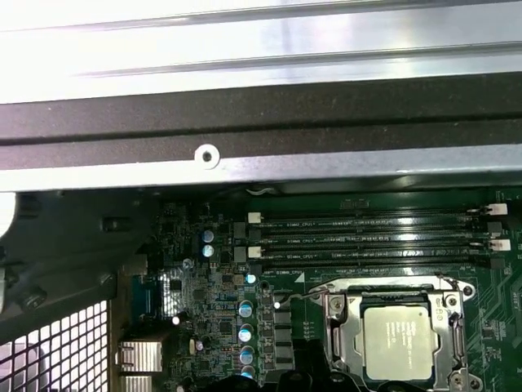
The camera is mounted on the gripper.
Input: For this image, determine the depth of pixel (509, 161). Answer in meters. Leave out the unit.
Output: 0.061
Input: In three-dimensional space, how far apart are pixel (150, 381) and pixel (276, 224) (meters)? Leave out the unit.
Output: 0.116
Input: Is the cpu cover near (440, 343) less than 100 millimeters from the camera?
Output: no
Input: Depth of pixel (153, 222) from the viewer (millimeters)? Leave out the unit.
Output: 172
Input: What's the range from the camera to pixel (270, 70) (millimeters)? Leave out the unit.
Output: 237
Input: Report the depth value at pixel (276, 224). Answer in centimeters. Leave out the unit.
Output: 20.8
